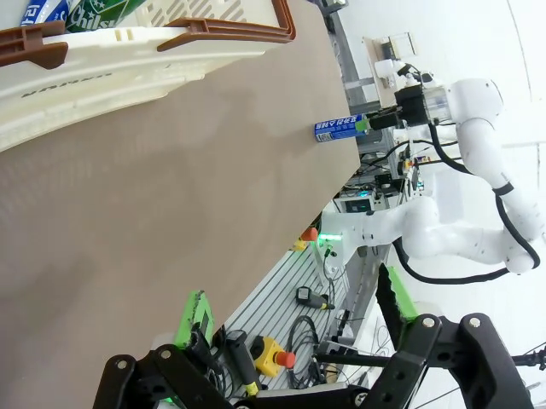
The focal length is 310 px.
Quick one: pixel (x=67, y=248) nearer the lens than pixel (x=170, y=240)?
yes
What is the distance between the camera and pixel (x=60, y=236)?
Pixel (x=60, y=236) appears at a camera distance of 258 mm.
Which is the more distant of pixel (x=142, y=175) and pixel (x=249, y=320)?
Of the pair pixel (x=142, y=175) and pixel (x=249, y=320), the one farther out is pixel (x=249, y=320).
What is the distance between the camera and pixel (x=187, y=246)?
From the viewpoint of this photo, pixel (x=187, y=246) is 404 mm away.
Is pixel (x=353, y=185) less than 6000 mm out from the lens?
yes
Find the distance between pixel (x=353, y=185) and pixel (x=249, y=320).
The actual distance between pixel (x=353, y=185) and pixel (x=249, y=320) is close to 2357 mm.
